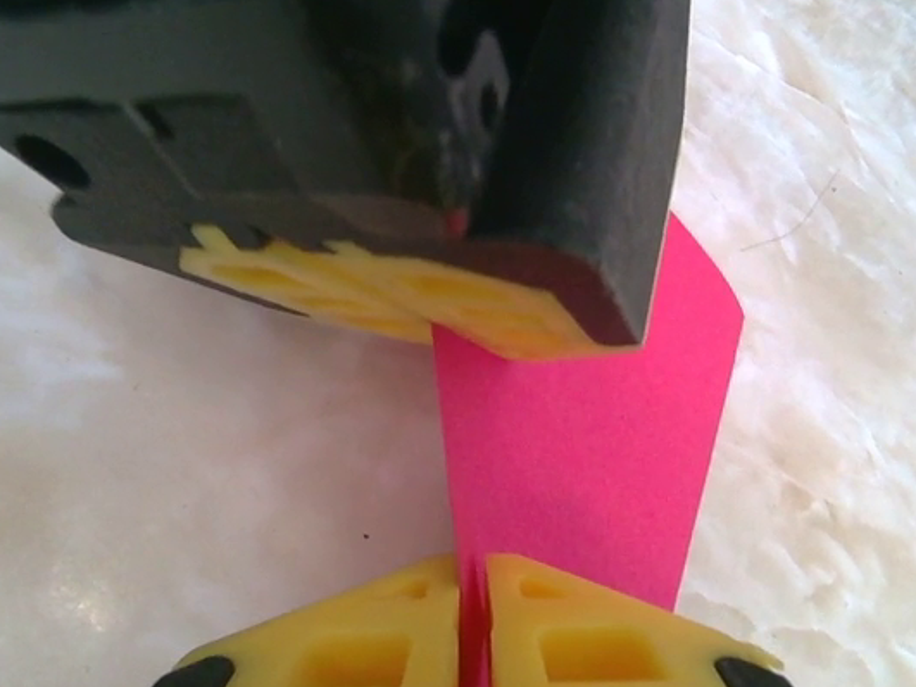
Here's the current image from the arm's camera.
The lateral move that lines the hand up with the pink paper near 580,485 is 0.8 inches to the right.
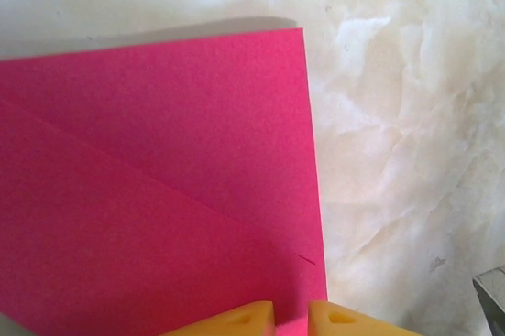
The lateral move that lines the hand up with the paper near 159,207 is 1.0 inches to the left.
